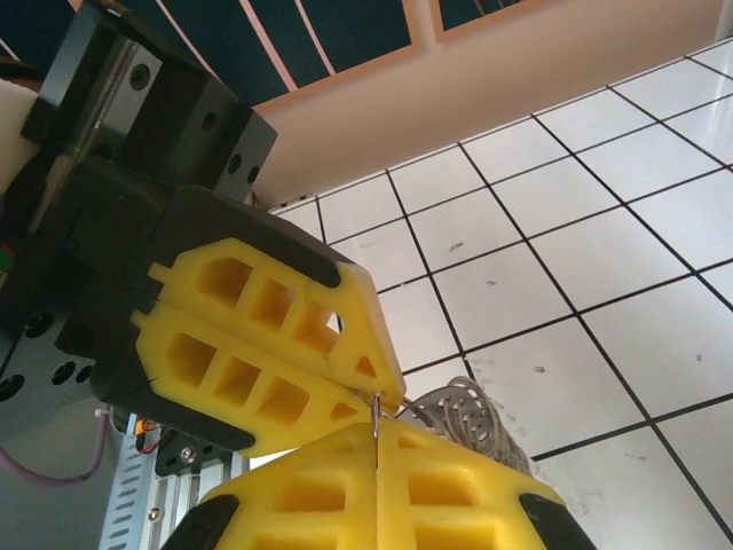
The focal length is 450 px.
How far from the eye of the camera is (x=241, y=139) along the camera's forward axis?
136 mm

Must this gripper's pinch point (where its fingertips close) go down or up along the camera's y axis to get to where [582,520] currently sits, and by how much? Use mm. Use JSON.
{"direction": "down", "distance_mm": 116}

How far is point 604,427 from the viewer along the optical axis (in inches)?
12.26

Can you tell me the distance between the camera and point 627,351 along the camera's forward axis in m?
0.342

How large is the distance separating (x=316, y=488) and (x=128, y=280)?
2.39 inches

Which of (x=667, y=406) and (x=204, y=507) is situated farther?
(x=667, y=406)

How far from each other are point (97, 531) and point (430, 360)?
316 mm

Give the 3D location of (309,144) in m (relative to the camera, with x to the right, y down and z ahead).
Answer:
(-0.079, -0.189, 0.635)

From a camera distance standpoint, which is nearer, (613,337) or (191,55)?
(613,337)

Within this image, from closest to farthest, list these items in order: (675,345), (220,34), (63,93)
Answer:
(63,93)
(675,345)
(220,34)

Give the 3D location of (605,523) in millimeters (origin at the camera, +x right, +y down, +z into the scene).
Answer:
(147, 150, 276)

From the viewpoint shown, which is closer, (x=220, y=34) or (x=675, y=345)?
(x=675, y=345)

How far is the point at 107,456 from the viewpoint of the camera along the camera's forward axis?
0.425 metres

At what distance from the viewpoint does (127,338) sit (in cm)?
10.1

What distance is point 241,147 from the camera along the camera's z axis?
138 millimetres

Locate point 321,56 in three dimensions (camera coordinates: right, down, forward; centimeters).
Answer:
(-5.6, -27.9, 56.3)

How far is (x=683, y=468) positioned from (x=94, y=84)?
14.02 inches

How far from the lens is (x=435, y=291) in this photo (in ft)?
1.444

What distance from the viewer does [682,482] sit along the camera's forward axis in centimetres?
27.7

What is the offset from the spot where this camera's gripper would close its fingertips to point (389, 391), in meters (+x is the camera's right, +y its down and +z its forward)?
(0.004, -0.007, 0.017)

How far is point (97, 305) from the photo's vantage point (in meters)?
0.101

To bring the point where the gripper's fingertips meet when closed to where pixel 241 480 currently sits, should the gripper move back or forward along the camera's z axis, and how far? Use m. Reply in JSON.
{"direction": "back", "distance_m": 0.025}

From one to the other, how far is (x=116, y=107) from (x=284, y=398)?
7.8 cm

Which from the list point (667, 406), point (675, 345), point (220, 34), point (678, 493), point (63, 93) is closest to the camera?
point (63, 93)

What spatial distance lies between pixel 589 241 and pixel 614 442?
0.192m

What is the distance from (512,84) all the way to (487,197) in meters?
0.222

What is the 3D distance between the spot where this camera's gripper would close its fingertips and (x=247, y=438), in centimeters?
3.4
